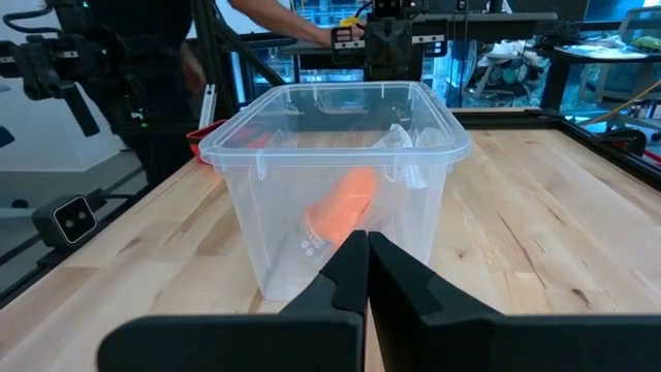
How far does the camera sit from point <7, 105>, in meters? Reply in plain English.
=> Seen from the camera, point <7, 105> lies at a depth of 2.251 m.
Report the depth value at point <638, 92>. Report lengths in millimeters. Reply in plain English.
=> Seen from the camera, point <638, 92> lies at a depth of 2457 mm.
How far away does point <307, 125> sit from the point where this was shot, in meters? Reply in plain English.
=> Looking through the camera, point <307, 125> is about 0.431 m away.
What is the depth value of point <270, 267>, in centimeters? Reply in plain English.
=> Seen from the camera, point <270, 267> lies at a depth of 28.1 cm.
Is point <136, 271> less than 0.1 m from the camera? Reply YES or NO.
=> NO
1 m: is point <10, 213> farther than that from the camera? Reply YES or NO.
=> YES
